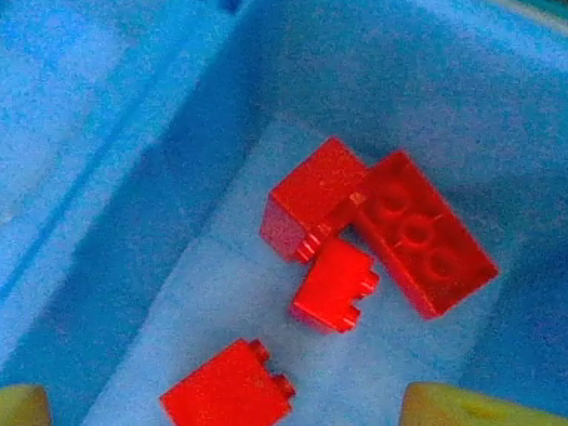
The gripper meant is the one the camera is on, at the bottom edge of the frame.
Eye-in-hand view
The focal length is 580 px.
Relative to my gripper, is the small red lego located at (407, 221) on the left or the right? Right
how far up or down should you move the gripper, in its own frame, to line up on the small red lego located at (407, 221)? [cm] 4.1 cm down
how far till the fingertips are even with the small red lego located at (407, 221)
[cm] ~14.0 cm
